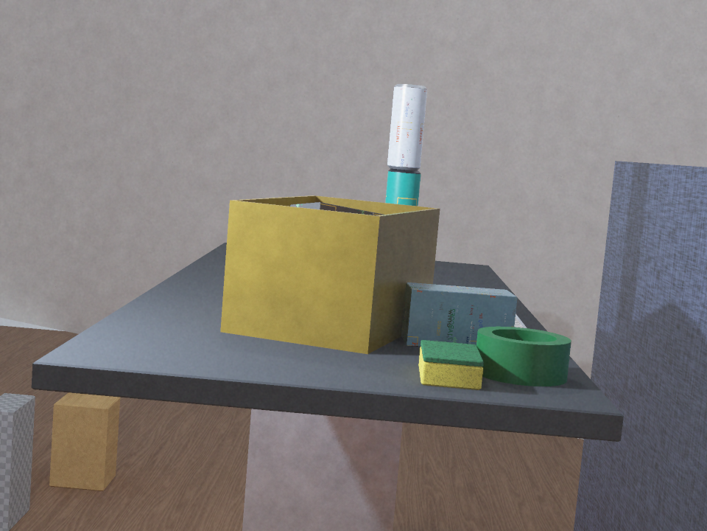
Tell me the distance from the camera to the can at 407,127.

~1.67 m

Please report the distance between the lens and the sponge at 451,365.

~1.15 m

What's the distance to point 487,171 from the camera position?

~4.70 m

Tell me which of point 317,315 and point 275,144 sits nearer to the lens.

point 317,315

